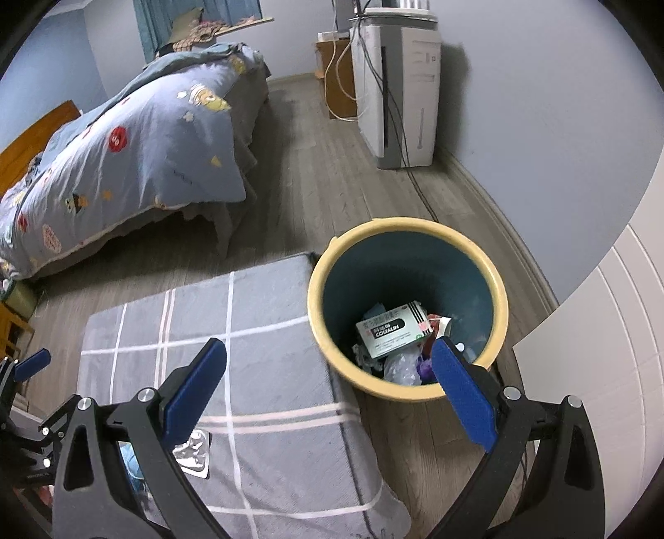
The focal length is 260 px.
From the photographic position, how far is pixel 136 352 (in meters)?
0.322

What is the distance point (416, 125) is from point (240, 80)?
0.797 metres

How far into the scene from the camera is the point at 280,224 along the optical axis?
2.611 feet

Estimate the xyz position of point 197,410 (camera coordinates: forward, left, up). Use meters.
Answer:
(0.075, 0.048, -0.051)

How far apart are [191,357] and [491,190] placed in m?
0.871

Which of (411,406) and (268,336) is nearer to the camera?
(268,336)

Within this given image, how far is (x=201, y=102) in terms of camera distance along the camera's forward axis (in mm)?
457

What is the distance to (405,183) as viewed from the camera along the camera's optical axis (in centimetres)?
86.2

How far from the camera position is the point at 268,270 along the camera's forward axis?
1.257 ft

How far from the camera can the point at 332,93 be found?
1.189 m

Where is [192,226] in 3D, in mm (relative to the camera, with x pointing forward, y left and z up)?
(854, 514, 170)

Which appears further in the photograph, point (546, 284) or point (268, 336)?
point (546, 284)

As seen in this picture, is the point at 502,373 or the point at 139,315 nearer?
the point at 139,315

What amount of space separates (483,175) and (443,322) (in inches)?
22.00

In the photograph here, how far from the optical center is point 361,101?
912 mm

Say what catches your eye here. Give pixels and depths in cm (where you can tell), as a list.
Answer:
- white panelled door [598,373]
- white medicine box [392,330]: 42.7 cm
- yellow-rimmed teal bin [409,307]: 45.1 cm
- blister pack [193,450]: 22.7 cm

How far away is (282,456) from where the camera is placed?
0.227m

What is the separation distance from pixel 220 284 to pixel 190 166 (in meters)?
0.354
